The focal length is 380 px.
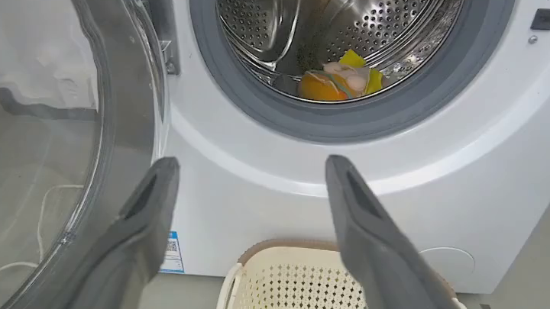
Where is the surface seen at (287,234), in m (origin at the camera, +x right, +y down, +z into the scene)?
(0.017, 0.123, 0.580)

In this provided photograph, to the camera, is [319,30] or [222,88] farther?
[319,30]

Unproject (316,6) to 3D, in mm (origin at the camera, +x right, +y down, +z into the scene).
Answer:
(83, -305, 765)

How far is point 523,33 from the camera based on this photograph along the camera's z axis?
405mm

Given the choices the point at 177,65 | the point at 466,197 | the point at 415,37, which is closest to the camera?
the point at 177,65

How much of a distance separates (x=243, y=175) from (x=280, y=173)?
5.3 centimetres

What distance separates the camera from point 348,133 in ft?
1.617

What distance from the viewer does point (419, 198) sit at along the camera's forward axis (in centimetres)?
52.4

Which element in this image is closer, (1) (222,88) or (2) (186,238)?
(1) (222,88)

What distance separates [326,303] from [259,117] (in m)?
0.339

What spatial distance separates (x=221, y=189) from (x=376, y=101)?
24.6 cm

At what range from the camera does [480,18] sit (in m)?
0.401

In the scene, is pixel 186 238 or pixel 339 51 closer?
pixel 186 238

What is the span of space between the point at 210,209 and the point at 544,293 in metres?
0.618

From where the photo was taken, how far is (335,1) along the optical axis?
0.747m

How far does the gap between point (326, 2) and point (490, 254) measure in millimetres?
539

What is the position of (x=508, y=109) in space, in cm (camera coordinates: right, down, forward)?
(27.9, -5.4, 45.7)

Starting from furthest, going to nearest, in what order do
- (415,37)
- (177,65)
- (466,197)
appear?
(415,37), (466,197), (177,65)

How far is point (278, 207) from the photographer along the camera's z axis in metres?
0.550

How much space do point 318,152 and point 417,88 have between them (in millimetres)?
149

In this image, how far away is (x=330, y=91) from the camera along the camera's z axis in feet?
2.177

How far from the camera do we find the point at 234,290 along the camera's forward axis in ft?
1.677

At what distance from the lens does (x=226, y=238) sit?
1.956 ft
